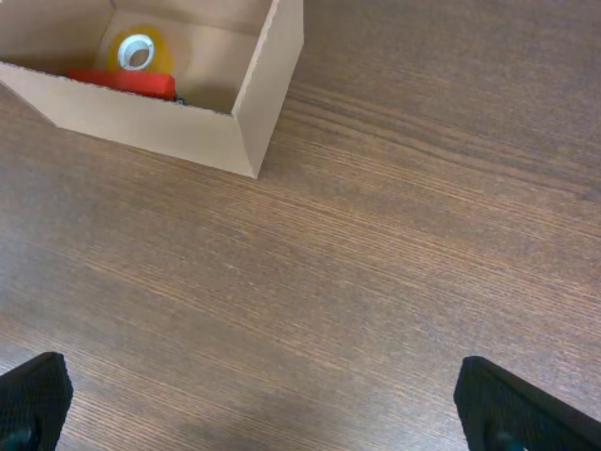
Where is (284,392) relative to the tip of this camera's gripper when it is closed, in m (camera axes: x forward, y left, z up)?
(0.197, 0.003, -0.086)

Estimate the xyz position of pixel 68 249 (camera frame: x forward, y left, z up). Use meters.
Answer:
(0.321, 0.193, -0.020)

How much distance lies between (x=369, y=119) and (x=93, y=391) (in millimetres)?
306

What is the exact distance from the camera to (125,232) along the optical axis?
32.3cm

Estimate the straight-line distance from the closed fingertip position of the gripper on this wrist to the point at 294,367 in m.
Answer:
0.21

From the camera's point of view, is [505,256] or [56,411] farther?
[505,256]

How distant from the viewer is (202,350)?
0.985 ft

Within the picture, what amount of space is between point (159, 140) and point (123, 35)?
0.12 metres

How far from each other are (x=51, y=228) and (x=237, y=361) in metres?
0.19

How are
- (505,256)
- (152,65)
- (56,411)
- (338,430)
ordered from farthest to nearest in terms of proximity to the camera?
(152,65)
(505,256)
(338,430)
(56,411)

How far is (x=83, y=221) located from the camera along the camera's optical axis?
326 millimetres

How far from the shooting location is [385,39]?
14.13 inches

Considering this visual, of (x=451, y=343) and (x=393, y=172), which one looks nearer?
(x=451, y=343)

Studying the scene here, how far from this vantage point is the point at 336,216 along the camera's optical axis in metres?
0.32

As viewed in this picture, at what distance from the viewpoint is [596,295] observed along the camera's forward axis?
0.996ft

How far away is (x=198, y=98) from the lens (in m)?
0.35

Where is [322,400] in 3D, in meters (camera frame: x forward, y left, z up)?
(0.290, -0.015, -0.124)

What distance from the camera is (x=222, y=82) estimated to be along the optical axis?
0.35 m

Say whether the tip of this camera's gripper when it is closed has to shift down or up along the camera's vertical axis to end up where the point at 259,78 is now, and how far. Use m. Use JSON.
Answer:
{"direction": "up", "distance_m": 0.127}

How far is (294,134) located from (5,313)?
27.9 centimetres

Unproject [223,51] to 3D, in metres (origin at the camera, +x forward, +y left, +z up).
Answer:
(0.360, 0.070, 0.157)

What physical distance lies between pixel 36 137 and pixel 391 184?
12.33 inches

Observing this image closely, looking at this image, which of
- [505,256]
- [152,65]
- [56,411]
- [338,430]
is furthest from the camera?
[152,65]

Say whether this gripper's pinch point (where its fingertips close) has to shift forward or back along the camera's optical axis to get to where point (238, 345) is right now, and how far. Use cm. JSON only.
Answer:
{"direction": "forward", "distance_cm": 20.6}

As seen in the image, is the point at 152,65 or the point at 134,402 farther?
the point at 152,65

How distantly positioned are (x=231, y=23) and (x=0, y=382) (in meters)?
0.36

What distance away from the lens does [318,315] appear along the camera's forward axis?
30.4 cm
